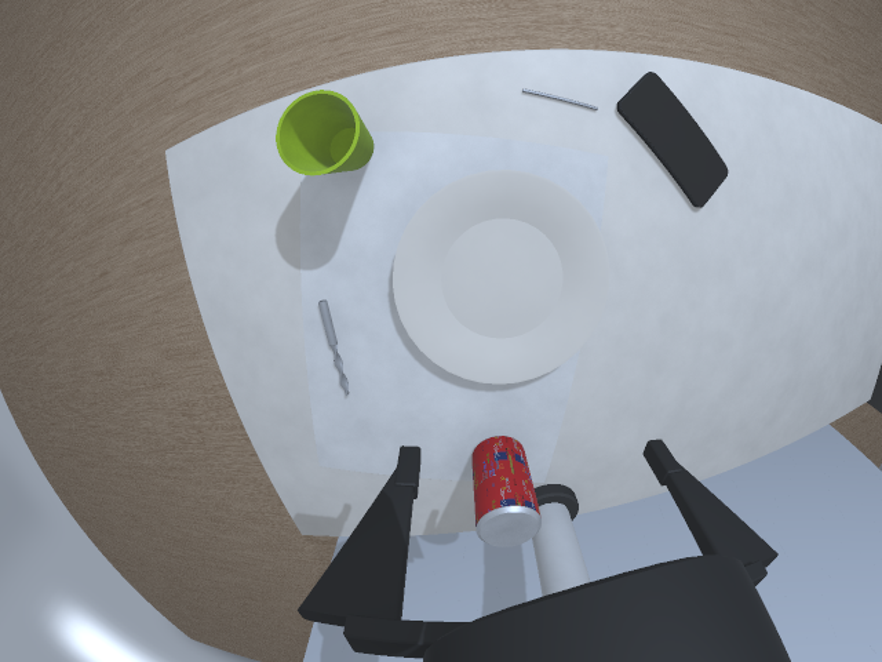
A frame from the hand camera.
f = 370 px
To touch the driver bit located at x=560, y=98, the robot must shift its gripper 72 mm to the right, 180 mm up and 258 mm forward.
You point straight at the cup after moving 148 mm to the left and 139 mm up.
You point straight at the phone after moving 200 mm to the right and 159 mm up.
